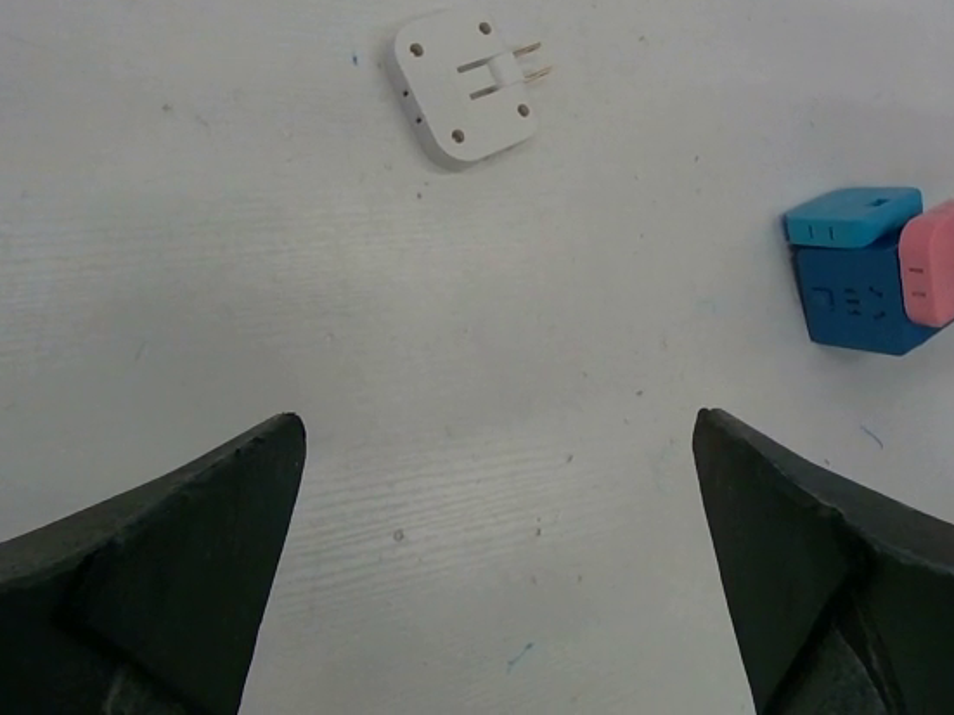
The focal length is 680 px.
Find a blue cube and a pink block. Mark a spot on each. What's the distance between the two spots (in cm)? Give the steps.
Blue cube: pixel (850, 291), depth ~ 36.5 cm
Pink block: pixel (947, 246), depth ~ 33.0 cm
Gap across the image ~ 3.8 cm
Depth gap = 36.5 - 33.0 = 3.5 cm
Total distance = sqrt(gap across the image**2 + depth gap**2) = sqrt(3.8**2 + 3.5**2) = 5.2 cm
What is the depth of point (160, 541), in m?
0.09
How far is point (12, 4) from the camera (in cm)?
23.2
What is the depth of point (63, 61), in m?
0.24
